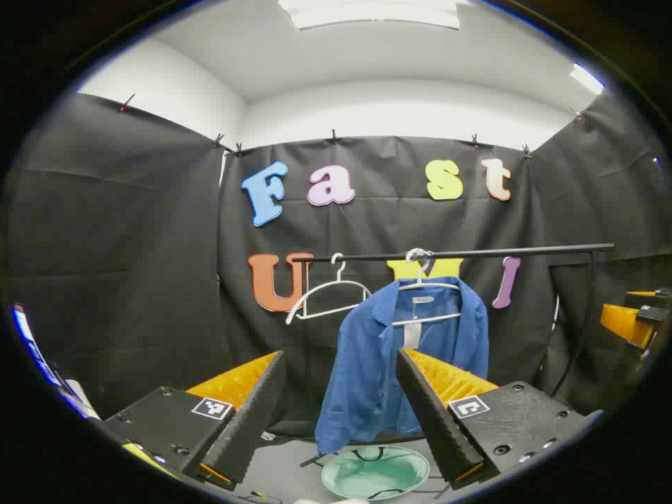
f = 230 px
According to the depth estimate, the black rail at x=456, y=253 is 0.408 m from the camera.
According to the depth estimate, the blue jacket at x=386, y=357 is 0.377 m from the camera.
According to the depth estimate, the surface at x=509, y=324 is 0.738 m from the camera.
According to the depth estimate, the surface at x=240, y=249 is 0.952 m from the camera.
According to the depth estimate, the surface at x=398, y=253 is 0.859 m from the camera.
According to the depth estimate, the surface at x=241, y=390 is 0.089 m from the camera.
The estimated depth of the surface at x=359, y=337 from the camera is 0.445 m.
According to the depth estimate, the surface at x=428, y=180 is 0.901 m from the camera.
